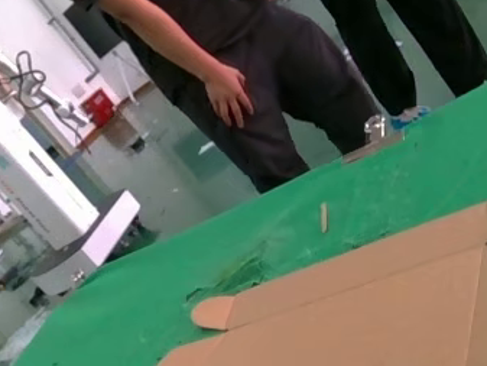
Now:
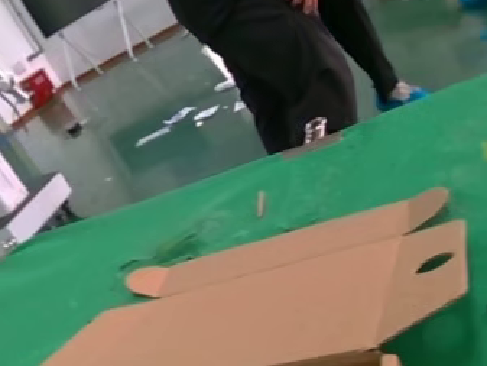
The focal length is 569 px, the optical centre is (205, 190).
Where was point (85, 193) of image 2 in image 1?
[154, 206]
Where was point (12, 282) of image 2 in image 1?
[83, 317]
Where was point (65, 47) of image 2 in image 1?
[120, 63]
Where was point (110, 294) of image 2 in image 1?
[178, 328]
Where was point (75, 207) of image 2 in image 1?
[145, 222]
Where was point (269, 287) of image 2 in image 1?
[340, 315]
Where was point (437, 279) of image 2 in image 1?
out of view
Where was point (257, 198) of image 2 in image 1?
[320, 212]
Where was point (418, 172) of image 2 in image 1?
out of view
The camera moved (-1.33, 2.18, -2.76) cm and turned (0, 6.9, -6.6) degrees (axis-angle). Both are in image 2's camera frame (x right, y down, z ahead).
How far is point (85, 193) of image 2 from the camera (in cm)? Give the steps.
Match in image 1: (154, 206)
Lens distortion: small
Without the rotation = (154, 206) rotated by (0, -6.9, 6.6) degrees = (82, 196)
Parallax in x = 82 - 85 = -3 px, too small to triangulate
Depth: about 357.2 cm
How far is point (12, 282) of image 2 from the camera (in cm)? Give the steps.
Match in image 1: (83, 317)
Lens distortion: small
Without the rotation = (83, 317) rotated by (0, -6.9, 6.6) degrees = (-5, 302)
Parallax in y = 302 - 282 = 20 px
Pixels from centre = 302 - 190 = 112 px
Depth = (focal length * move down - pixels from centre * move ahead) / parallax = (569 * 2.18 - 112 * (-2.76)) / 20 = (1240.42 - (-309.12)) / 20 = 1549.54 / 20 = 77.5 cm
